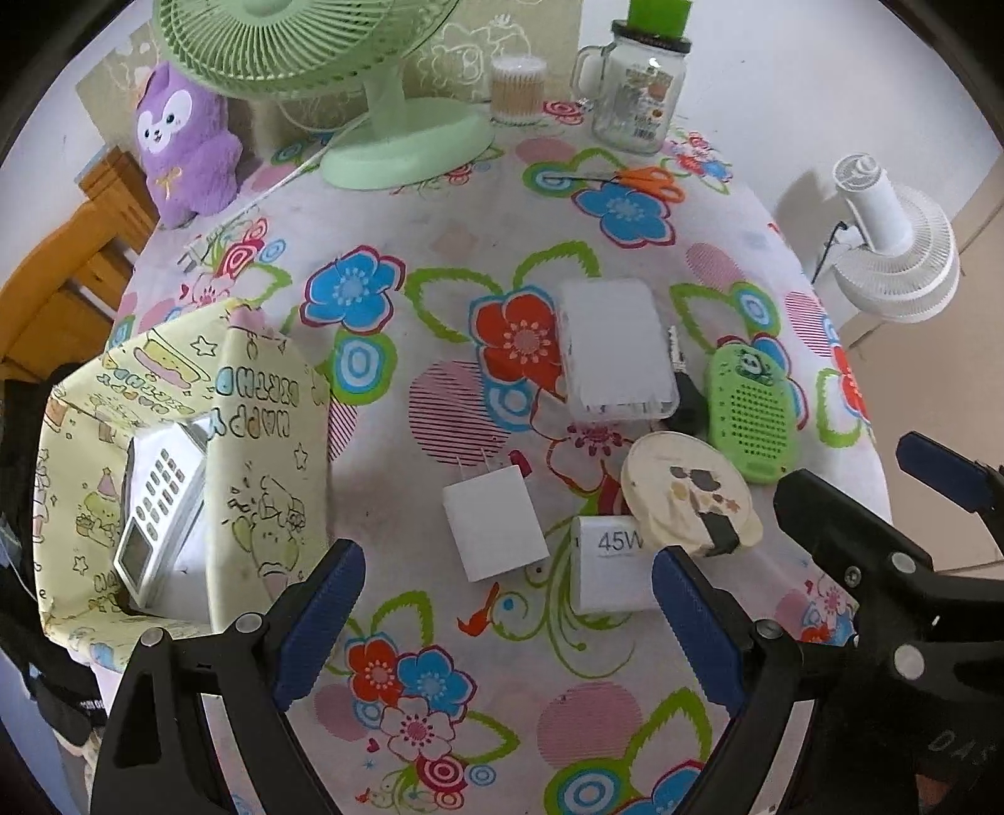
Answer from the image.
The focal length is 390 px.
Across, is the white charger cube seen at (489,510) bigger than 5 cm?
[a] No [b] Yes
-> a
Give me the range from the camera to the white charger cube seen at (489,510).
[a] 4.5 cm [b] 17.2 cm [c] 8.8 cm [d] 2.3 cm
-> b
